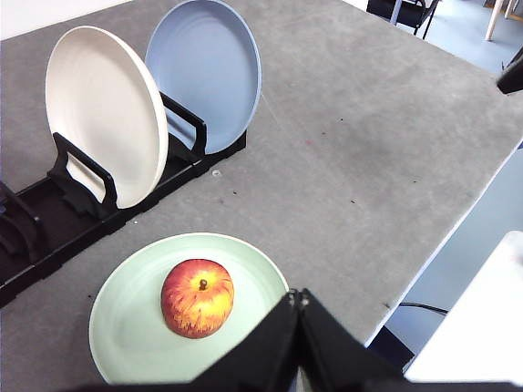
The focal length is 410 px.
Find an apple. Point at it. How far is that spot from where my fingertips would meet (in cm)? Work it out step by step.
Where the fingertips would meet: pixel (298, 302), depth ≈ 13.3 cm
Apple: pixel (198, 297), depth ≈ 39.2 cm
Ahead = object depth - fingertip depth = 39.2 - 13.3 = 25.9 cm
Right of the fingertips ≈ -9.5 cm
Down from the fingertips ≈ 4.7 cm
Total distance = √(ahead² + right² + down²) = √(25.9² + (-9.5)² + 4.7²) = 28.0 cm
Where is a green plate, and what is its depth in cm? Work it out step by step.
Location: (138, 319)
Opposite edges: (97, 368), (253, 246)
Size in the image = √((253 - 97)² + (368 - 246)²) = 198 px
Real size ≈ 19.6 cm
Distance from the camera = focal length × real size / size in the image = 410 × 19.6 / 198 = 40.6 cm
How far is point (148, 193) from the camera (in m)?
0.462
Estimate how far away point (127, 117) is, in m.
0.472
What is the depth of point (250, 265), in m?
0.479
